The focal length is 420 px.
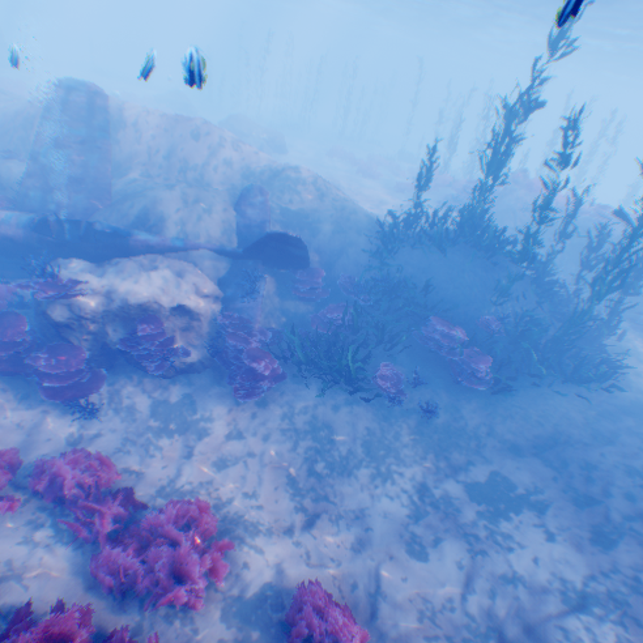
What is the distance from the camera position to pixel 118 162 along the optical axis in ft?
55.3

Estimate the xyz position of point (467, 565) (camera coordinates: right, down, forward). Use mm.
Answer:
(2633, 4413, 7128)

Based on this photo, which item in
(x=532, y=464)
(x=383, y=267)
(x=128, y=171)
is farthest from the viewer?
(x=128, y=171)

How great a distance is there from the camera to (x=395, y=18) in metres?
53.4

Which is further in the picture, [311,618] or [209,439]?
[209,439]

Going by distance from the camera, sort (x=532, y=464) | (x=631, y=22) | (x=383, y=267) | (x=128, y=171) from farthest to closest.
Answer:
(x=631, y=22), (x=128, y=171), (x=383, y=267), (x=532, y=464)

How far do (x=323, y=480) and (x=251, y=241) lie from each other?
7514 mm

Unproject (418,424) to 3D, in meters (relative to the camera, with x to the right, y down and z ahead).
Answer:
(2.45, 2.60, 10.25)

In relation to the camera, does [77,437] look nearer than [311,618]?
No

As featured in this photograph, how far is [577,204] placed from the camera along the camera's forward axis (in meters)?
12.7

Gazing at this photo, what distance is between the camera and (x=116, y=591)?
5.76 m

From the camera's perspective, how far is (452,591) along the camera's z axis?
675 centimetres

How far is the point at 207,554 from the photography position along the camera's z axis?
6.42 meters

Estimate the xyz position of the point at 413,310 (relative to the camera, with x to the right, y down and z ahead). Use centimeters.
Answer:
(275, -28, 1251)

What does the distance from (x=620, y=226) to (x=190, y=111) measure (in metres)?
37.5

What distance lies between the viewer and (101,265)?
1183 cm

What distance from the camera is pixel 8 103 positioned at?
817 inches

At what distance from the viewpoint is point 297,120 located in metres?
57.8

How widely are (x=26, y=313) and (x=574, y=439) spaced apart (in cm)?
1443

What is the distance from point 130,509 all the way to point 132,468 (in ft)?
3.85

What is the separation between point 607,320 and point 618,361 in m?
1.31

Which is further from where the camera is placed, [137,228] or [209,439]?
[137,228]

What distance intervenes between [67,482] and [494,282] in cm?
1218
